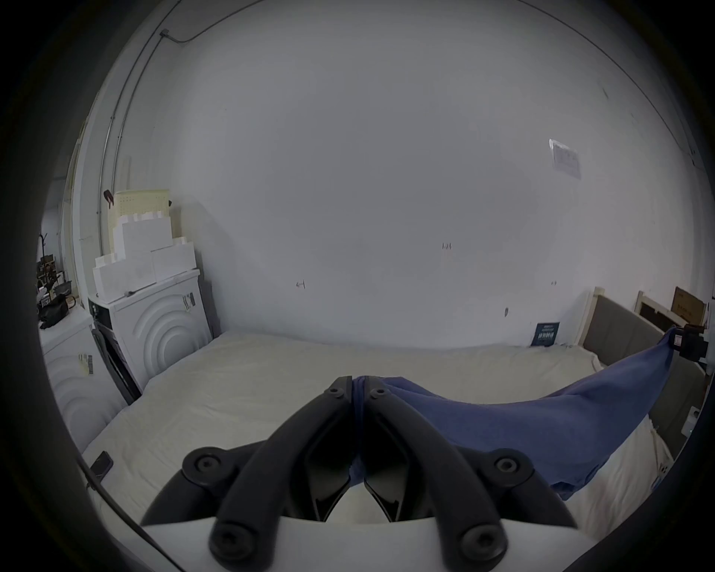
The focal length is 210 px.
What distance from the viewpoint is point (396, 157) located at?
2.431 ft

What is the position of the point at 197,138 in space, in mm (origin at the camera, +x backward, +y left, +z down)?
(-829, 986, -914)

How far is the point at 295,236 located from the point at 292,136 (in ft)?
1.573

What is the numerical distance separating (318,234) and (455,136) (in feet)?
2.396

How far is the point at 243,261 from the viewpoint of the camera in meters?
1.001

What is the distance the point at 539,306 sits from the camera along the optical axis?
0.796 meters

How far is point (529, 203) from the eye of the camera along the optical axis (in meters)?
0.682

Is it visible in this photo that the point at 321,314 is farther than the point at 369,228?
Yes

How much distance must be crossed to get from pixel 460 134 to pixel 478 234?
0.438m

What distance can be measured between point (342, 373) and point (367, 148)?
896 mm

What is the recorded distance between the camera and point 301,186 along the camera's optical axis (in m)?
0.840

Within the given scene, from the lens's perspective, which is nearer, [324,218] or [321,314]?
[324,218]

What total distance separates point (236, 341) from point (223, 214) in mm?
667

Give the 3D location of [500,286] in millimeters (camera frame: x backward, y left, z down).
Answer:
(-813, -642, 1)

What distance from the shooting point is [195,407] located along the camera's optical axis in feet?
1.591

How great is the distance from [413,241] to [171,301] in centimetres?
116.3

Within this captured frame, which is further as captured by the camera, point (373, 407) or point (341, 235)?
point (341, 235)

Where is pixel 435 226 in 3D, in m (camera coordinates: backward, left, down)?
(-0.799, -0.312, -0.244)

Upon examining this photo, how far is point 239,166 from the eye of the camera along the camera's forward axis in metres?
0.851

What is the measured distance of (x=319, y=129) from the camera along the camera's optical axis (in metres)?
0.748

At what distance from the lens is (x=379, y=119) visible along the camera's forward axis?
698 mm

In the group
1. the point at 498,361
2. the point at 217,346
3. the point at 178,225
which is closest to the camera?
the point at 498,361

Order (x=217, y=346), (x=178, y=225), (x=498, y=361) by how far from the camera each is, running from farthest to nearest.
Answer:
(x=178, y=225) > (x=217, y=346) > (x=498, y=361)
